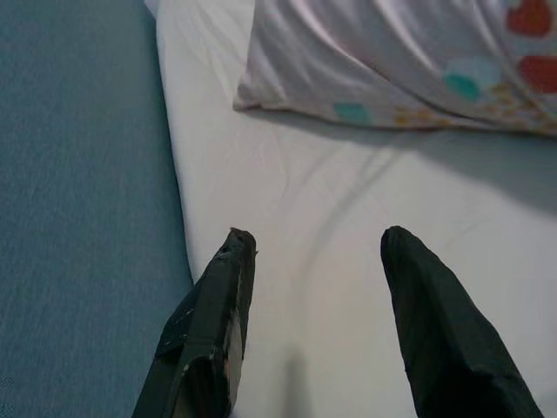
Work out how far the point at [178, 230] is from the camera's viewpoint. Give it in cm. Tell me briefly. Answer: That's 34.9 centimetres.
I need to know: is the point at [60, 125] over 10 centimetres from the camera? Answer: yes
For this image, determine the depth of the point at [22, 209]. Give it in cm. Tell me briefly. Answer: It's roughly 19.2 centimetres from the lens.
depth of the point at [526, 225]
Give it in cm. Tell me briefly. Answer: It's 22.9 centimetres away.
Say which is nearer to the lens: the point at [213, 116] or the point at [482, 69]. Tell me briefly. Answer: The point at [482, 69] is in front.
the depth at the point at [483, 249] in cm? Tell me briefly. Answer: Roughly 23.0 centimetres.
